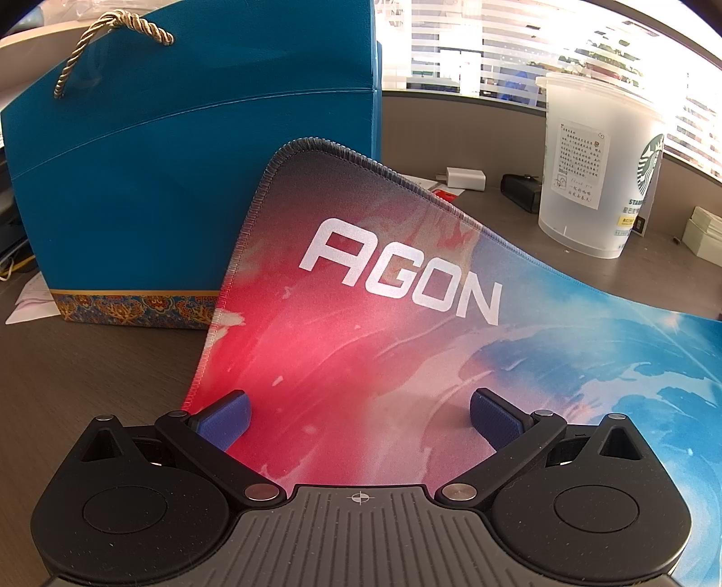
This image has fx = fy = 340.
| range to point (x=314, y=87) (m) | 0.116 |
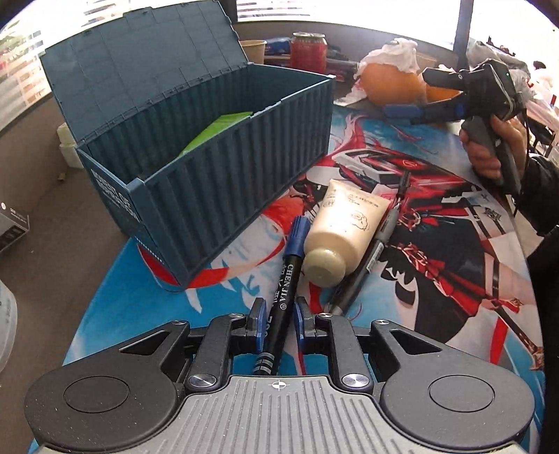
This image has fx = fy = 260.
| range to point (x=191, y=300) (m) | 0.178 |
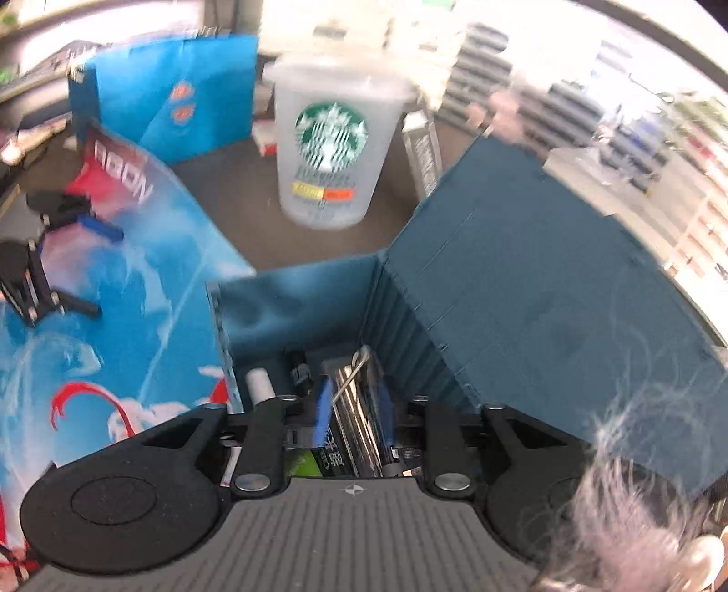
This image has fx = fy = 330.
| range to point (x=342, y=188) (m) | 0.350 |
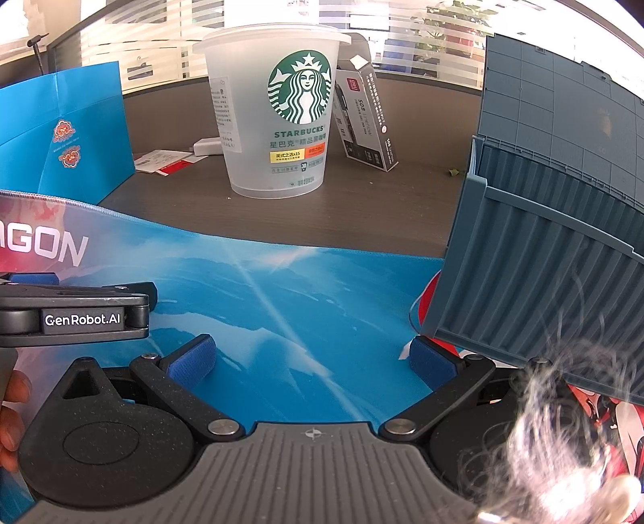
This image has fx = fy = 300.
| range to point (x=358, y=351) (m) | 0.159 |
